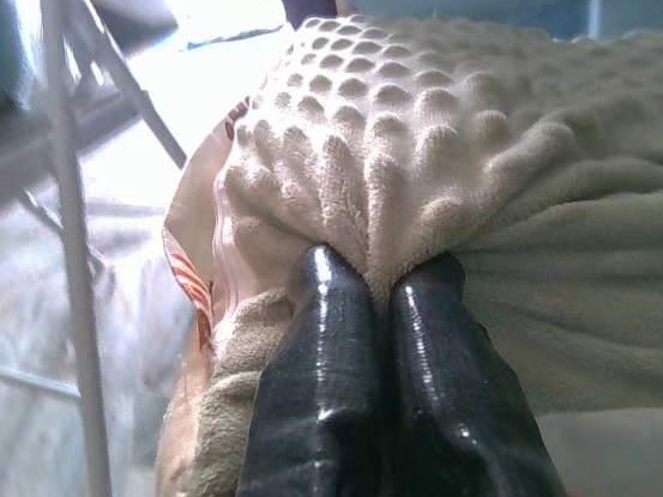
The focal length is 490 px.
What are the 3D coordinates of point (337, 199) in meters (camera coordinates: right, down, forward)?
(0.001, -0.010, 0.095)

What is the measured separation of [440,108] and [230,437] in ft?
0.284

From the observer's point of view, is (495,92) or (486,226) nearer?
(486,226)

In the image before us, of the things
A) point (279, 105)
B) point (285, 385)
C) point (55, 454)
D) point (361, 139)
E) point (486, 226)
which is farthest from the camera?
point (55, 454)

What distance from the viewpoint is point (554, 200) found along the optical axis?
9.8 centimetres

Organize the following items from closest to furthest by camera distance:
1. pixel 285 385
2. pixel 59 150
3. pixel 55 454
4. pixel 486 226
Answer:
pixel 285 385 → pixel 486 226 → pixel 59 150 → pixel 55 454

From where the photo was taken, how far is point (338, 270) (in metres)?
0.081

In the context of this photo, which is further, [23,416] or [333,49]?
[23,416]

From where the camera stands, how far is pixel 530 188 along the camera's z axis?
0.322 feet

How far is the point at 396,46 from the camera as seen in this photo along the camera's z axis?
16.4 cm

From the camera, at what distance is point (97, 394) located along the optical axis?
0.488 metres

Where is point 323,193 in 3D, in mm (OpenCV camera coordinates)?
(-2, -11, 98)

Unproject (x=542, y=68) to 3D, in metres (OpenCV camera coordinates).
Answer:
(0.063, -0.054, 0.144)

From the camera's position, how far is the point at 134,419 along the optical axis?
2.214ft

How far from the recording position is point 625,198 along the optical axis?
0.098m

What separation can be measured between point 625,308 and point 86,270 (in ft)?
1.548

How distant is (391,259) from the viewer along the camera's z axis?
3.26 inches

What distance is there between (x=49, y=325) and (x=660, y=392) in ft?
3.157

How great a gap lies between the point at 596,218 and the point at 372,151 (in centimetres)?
4.7

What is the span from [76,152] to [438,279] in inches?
17.85

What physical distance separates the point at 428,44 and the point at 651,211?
9.6 cm

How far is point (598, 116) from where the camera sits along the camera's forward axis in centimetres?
11.2

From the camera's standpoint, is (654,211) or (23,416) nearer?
(654,211)
